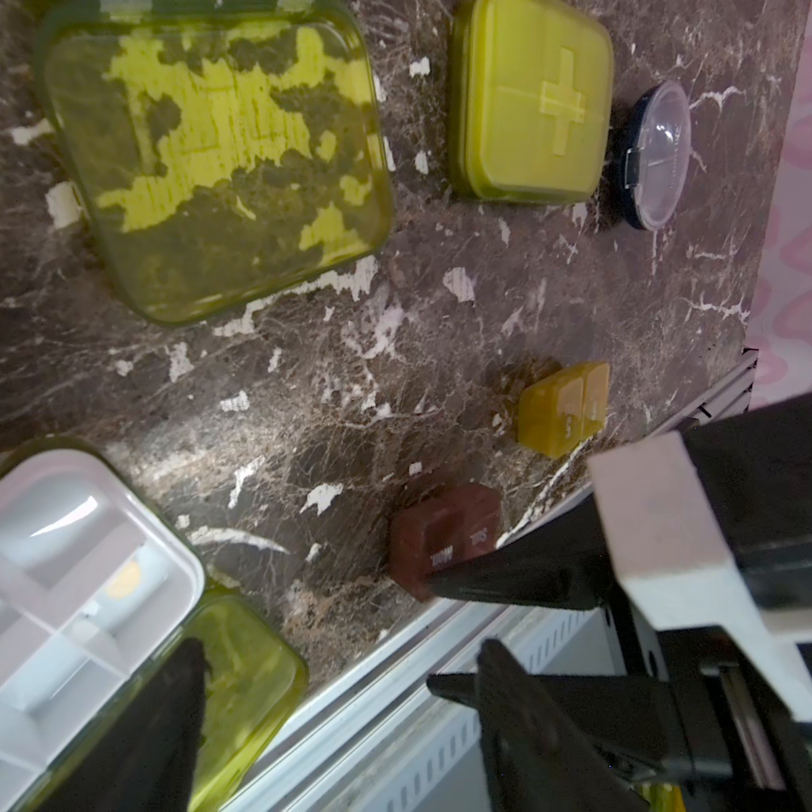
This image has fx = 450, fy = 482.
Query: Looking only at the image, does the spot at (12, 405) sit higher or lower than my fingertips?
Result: higher
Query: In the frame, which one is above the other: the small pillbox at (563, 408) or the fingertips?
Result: the small pillbox at (563, 408)
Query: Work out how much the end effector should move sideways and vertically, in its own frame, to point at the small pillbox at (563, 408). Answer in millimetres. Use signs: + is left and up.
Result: -122, -25
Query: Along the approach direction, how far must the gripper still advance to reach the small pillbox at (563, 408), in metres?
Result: 0.157
